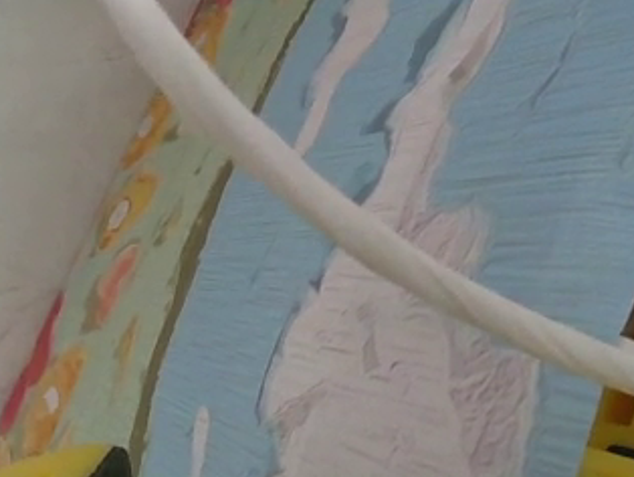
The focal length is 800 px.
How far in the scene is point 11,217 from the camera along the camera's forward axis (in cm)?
30.1

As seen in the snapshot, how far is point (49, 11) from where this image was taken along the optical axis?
1.006ft

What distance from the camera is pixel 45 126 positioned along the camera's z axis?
0.31 meters

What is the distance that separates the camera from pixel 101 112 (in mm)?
320

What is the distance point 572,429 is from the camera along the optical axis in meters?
0.09

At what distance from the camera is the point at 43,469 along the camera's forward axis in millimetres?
83

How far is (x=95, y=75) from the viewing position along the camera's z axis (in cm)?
31.8

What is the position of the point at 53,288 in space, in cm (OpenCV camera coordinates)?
(-10.3, 1.9, 31.1)

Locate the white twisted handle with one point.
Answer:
[196,102]

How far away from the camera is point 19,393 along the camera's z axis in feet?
0.97
